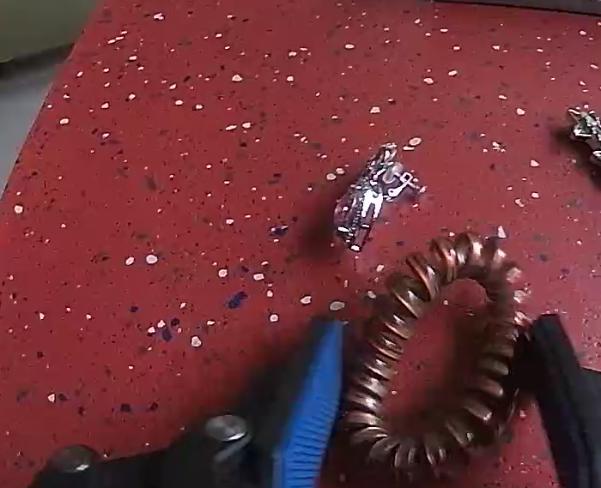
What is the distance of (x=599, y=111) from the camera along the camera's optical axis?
0.154m

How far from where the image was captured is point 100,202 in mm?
168

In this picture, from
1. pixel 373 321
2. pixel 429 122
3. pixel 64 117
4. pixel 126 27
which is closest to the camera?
pixel 373 321

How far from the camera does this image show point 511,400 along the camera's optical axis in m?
0.110

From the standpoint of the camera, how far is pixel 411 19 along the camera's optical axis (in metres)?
0.190

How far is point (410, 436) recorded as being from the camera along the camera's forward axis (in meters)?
0.113

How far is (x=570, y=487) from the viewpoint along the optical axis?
6.8 centimetres

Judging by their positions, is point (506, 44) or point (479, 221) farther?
point (506, 44)

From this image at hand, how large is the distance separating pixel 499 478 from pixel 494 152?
9.6 cm

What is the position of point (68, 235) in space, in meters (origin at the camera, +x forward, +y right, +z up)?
(0.163, -0.077, 0.001)

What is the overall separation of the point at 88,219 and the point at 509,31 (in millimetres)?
167

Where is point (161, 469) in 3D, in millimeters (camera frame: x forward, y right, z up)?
(82, -25, -38)

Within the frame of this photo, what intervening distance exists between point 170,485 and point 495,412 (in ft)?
0.238

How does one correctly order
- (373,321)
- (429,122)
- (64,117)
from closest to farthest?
(373,321), (429,122), (64,117)

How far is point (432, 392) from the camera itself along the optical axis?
0.398 feet

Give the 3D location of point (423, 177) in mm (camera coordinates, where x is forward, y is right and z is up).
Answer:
(152, 36, 20)

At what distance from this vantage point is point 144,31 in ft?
0.697

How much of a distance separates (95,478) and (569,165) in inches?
5.84

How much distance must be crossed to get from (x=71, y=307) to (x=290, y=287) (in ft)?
0.224

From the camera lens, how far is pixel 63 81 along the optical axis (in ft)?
0.663

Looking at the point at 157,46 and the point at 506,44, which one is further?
the point at 157,46

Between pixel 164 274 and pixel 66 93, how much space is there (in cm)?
10.1
